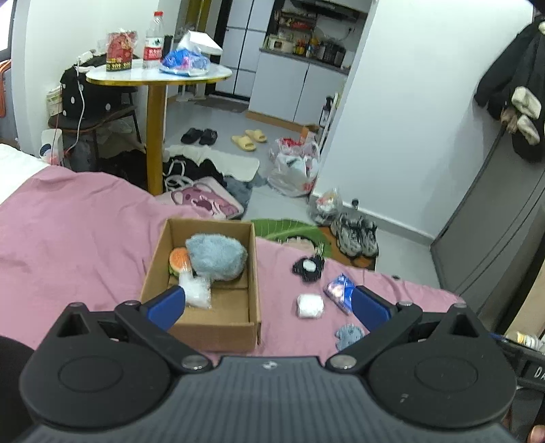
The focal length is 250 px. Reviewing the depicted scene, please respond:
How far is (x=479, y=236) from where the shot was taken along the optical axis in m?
1.014

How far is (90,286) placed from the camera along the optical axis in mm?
362

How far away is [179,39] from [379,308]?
305.0cm

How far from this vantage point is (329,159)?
1344mm

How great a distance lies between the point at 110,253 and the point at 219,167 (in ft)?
4.109

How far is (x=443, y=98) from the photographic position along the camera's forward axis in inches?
37.08

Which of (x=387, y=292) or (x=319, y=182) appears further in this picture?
(x=319, y=182)

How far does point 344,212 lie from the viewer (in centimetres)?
136.5

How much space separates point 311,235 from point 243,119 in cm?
166.2

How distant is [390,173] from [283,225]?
679 millimetres

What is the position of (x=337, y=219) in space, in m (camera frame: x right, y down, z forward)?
(0.374, -0.043, 1.335)

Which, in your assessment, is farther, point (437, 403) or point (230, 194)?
point (230, 194)

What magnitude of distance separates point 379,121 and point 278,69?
57.01 inches

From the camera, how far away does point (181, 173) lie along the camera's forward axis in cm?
126.0

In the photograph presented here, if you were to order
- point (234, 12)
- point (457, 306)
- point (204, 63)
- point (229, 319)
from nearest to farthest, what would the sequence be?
point (457, 306)
point (229, 319)
point (204, 63)
point (234, 12)

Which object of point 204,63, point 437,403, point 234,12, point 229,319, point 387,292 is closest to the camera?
point 437,403

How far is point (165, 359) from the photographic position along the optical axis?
61 mm

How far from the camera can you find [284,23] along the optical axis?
2.058 metres

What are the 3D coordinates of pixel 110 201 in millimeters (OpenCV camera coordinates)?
(-377, -62, 517)

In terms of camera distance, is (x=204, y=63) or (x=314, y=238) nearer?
(x=204, y=63)

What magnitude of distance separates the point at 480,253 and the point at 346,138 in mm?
962

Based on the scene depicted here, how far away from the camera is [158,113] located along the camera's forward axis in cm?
87.0

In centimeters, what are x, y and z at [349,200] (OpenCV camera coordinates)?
(49.0, -16.3, 146.6)
